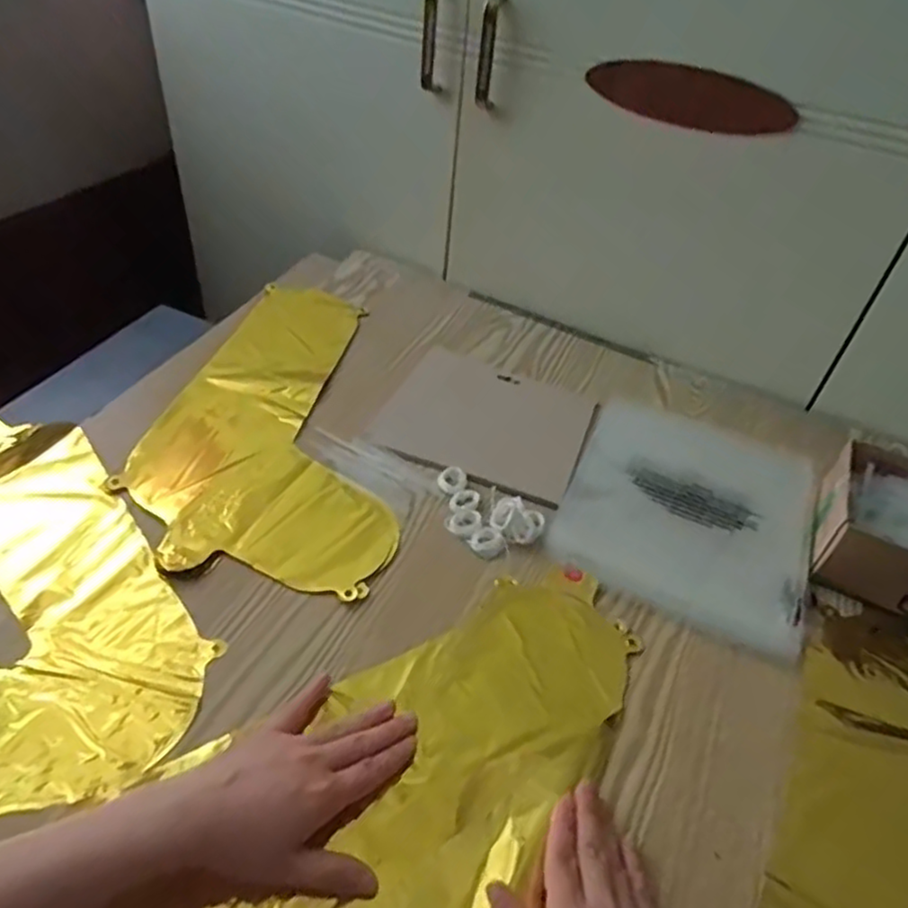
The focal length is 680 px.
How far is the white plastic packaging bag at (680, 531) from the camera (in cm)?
62.6
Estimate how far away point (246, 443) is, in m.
0.664
